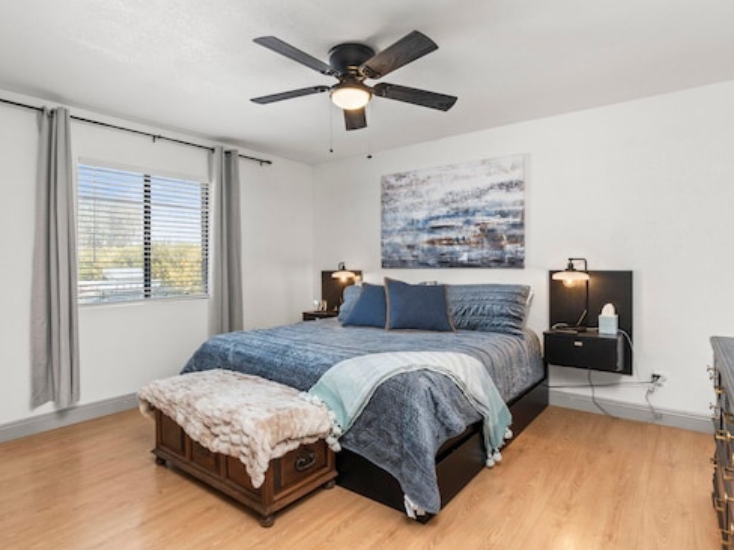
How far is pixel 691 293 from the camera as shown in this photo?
129 inches

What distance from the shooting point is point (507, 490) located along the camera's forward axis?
2.45 meters

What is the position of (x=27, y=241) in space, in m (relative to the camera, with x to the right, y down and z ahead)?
(-2.48, -0.25, 3.23)

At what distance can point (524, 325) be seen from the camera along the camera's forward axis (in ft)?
12.4

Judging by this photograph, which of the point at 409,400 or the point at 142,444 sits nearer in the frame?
the point at 409,400

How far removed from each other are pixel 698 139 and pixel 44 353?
496 centimetres

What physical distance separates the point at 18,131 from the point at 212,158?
5.19ft

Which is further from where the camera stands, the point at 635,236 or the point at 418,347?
the point at 635,236

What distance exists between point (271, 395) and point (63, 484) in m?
1.30

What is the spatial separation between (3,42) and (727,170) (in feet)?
15.0

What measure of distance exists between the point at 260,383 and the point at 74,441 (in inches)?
62.5

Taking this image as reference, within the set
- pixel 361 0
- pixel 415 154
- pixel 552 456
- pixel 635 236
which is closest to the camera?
pixel 361 0

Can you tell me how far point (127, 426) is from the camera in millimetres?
3422

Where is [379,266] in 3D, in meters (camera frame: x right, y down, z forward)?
(0.14, -0.09, 4.94)

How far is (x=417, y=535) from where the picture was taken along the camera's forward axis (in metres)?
2.05

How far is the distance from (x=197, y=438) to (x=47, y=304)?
1.86m

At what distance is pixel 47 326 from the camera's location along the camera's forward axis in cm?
328

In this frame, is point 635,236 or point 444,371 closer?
point 444,371

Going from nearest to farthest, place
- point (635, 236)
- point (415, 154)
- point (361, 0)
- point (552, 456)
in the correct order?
point (361, 0) < point (552, 456) < point (635, 236) < point (415, 154)

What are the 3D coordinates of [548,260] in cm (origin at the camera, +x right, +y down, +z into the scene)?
(155, -12, 389)

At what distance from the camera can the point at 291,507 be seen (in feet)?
7.48

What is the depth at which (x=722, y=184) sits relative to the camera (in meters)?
3.14

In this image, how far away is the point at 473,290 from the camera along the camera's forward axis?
12.8 feet
